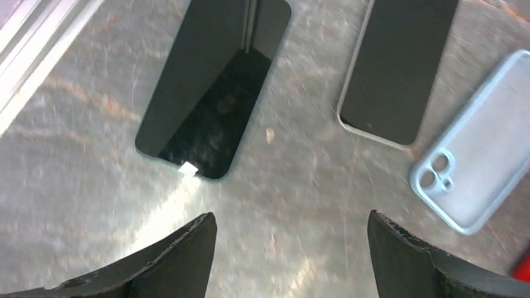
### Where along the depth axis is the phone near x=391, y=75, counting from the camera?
25.7 cm

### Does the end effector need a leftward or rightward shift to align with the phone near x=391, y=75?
right

